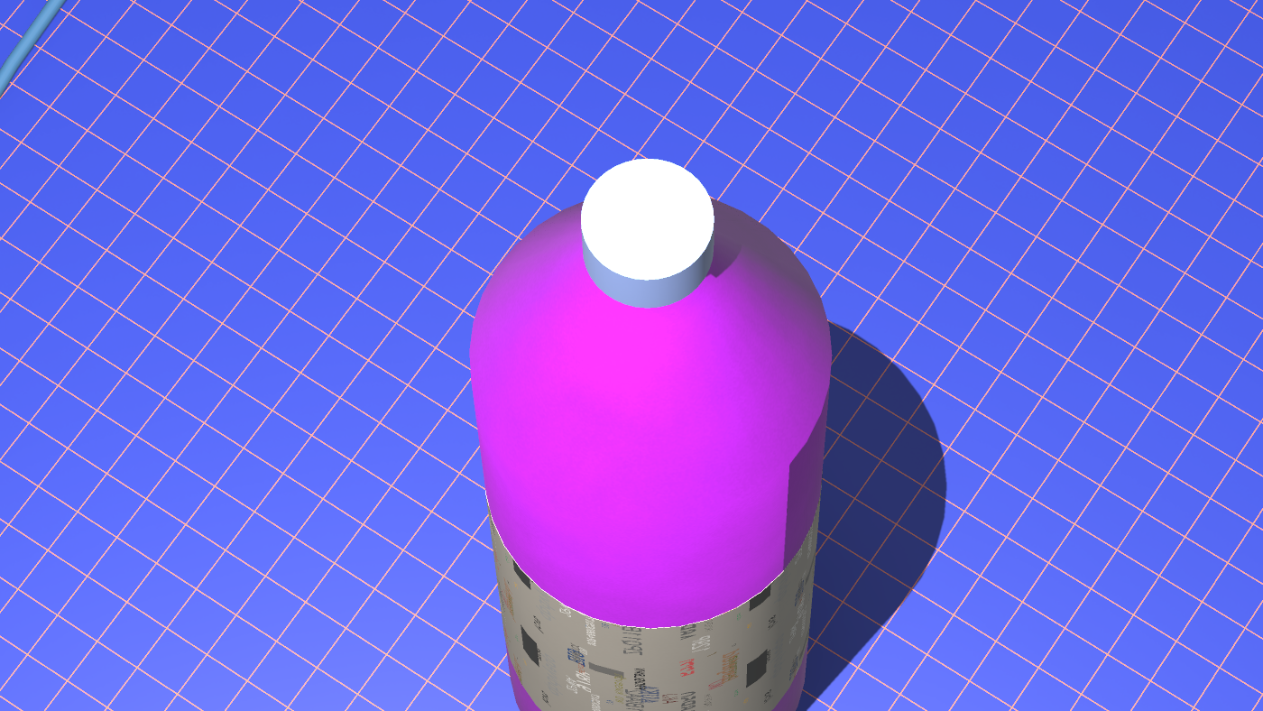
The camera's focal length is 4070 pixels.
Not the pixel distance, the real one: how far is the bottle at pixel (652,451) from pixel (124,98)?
0.37 m
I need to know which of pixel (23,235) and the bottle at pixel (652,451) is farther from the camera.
pixel (23,235)
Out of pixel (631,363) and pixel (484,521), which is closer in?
pixel (631,363)
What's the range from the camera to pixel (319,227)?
1.26 m
